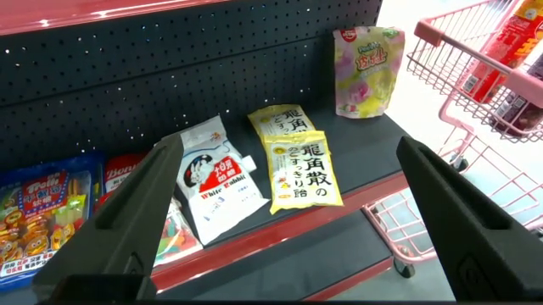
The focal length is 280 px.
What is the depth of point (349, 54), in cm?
60.2
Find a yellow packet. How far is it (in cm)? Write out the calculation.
Location: (302, 178)
Edges: (269, 175), (332, 167)
Size in pixels = √((332 - 269)² + (175 - 167)²) = 64 px
Actual size ≈ 12.4 cm
Depth = focal length · actual size / size in pixels = 280 · 12.4 / 64 = 54.2 cm
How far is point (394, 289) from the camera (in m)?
0.895
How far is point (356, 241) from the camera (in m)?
0.879
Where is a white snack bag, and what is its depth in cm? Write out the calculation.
Location: (219, 189)
Edges: (184, 193), (242, 160)
Size in pixels = √((242 - 184)² + (193 - 160)²) = 67 px
Actual size ≈ 12.2 cm
Depth = focal length · actual size / size in pixels = 280 · 12.2 / 67 = 51.0 cm
